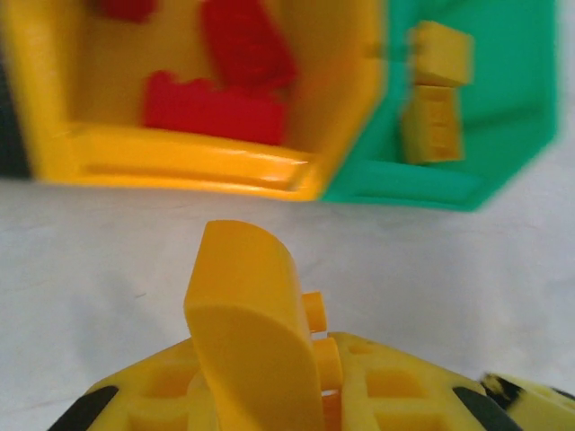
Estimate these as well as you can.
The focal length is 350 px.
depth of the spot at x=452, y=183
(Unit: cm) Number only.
20.4
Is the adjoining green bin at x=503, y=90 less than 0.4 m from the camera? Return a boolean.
true
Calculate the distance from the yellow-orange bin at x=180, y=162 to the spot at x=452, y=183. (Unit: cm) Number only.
15.3
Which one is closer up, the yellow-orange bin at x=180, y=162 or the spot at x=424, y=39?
yellow-orange bin at x=180, y=162
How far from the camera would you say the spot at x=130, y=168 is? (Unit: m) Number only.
0.140
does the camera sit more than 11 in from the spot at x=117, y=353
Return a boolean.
false
